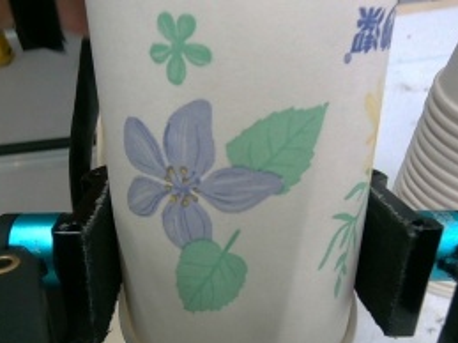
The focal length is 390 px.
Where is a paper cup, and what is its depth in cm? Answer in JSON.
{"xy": [239, 82], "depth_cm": 6.2}
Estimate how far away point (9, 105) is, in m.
1.660
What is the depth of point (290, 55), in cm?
6.0
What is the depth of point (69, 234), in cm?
7.9
